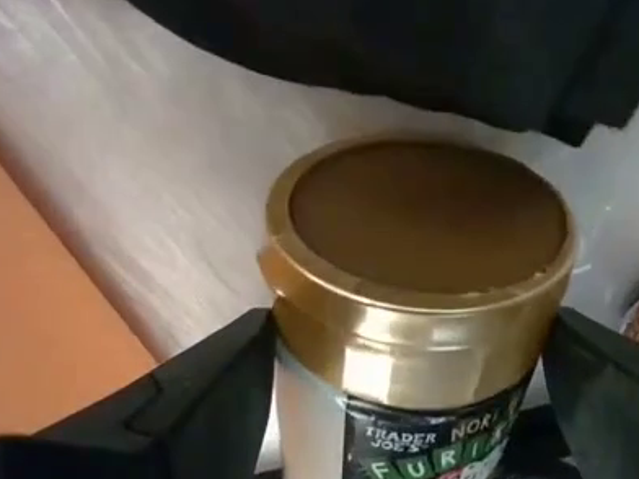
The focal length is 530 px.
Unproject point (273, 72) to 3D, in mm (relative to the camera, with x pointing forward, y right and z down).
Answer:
(115, -10, -36)

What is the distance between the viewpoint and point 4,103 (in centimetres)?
13.3

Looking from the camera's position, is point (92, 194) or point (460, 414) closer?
point (460, 414)

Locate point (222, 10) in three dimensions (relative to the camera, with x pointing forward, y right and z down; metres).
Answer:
(0.104, -0.018, -0.044)

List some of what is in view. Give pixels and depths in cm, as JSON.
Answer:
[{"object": "lid", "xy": [405, 352], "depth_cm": 8.3}, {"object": "spice jar", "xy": [416, 271], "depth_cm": 8.5}]

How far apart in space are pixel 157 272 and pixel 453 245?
100 millimetres

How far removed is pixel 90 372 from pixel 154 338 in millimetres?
22

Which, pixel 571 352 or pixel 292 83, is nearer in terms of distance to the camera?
pixel 571 352

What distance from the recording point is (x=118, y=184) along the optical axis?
5.60 inches

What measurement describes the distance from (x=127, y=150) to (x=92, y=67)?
0.068 ft

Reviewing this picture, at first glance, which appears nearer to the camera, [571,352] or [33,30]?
[571,352]

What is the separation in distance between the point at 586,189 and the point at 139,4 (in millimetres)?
106

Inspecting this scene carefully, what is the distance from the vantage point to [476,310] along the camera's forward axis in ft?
0.257

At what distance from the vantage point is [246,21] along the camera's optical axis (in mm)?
104

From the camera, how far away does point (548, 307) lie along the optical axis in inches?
3.40

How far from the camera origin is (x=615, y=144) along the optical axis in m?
0.113

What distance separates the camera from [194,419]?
0.066 meters

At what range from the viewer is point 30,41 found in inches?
4.79
